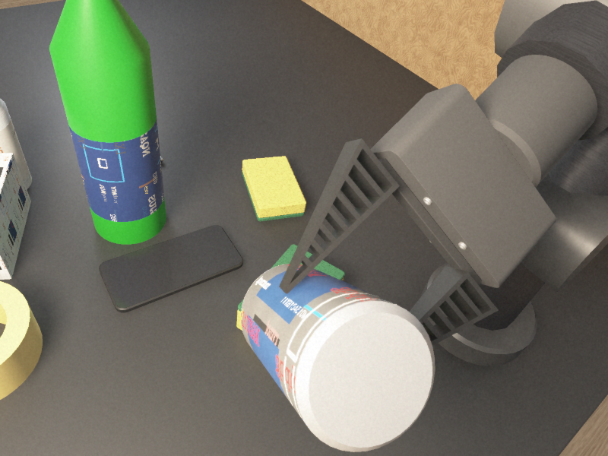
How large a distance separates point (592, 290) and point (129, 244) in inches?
23.90

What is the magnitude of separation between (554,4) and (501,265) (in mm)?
162

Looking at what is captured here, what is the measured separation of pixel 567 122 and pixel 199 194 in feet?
1.627

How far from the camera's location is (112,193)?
0.530 metres

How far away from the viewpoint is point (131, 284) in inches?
21.41

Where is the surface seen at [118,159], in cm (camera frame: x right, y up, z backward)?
(-19.2, 7.1, -49.8)

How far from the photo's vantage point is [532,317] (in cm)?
55.7

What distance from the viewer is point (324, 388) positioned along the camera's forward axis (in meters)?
0.196

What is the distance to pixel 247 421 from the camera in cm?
46.6

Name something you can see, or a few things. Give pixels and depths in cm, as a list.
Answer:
- can (340,357): 19.8 cm
- phone (169,267): 56.7 cm
- sponge (273,188): 65.9 cm

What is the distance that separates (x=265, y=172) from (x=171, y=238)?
16.2 centimetres

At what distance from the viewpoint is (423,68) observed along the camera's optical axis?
977mm

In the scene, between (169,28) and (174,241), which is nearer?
(174,241)

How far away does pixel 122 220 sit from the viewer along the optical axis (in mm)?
562

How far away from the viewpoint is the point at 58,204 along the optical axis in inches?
24.46

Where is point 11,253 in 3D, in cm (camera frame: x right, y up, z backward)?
(-32.7, -2.9, -54.0)

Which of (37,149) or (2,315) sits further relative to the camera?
(37,149)
